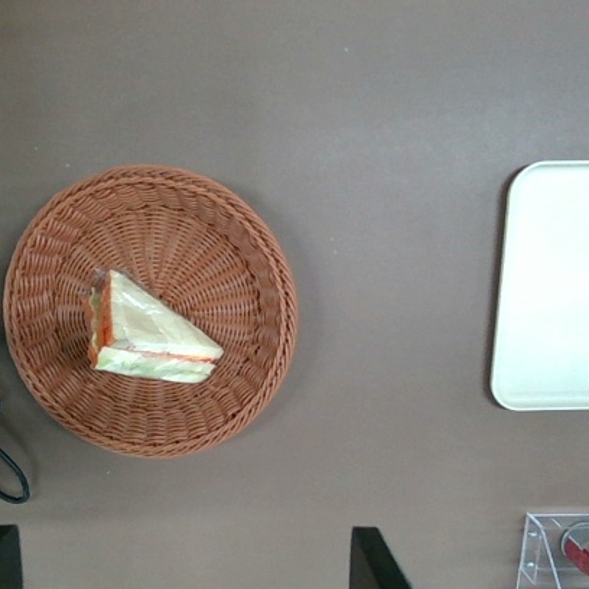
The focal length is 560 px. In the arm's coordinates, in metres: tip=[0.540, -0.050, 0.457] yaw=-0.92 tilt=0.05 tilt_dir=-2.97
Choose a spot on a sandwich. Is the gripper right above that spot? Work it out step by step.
Sandwich: pixel (139, 339)
Spot straight below the gripper: (227, 317)
Error right in the image ≈ -0.076 m
Error up in the image ≈ -0.005 m
Image right, in the arm's axes = (cos(yaw), sin(yaw)) = (cos(-0.92), sin(-0.92)) = (0.606, -0.796)
Image up, in the arm's axes = (-sin(yaw), cos(yaw)) = (0.796, 0.606)
Move = error right × image right + error up × image up = -0.076 × (0.606, -0.796) + (-0.005) × (0.796, 0.606) = (-0.050, 0.057) m
New position = tip + move = (0.540, -0.050) + (-0.050, 0.057) = (0.490, 0.007) m
Distance to move = √((-0.050)² + 0.057²) = 0.076 m
Lined up (within 0.02 m)? 0.076 ≥ 0.02, so no
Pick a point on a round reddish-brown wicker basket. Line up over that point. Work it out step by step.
Round reddish-brown wicker basket: pixel (168, 227)
Spot straight below the gripper: (227, 317)
Error right in the image ≈ -0.059 m
Error up in the image ≈ 0.094 m
Image right, in the arm's axes = (cos(yaw), sin(yaw)) = (cos(-0.92), sin(-0.92)) = (0.606, -0.796)
Image up, in the arm's axes = (-sin(yaw), cos(yaw)) = (0.796, 0.606)
Move = error right × image right + error up × image up = -0.059 × (0.606, -0.796) + 0.094 × (0.796, 0.606) = (0.039, 0.104) m
New position = tip + move = (0.540, -0.050) + (0.039, 0.104) = (0.579, 0.054) m
Distance to move = √(0.039² + 0.104²) = 0.111 m
Lined up to begin with (within 0.02 m)? 0.111 ≥ 0.02, so no
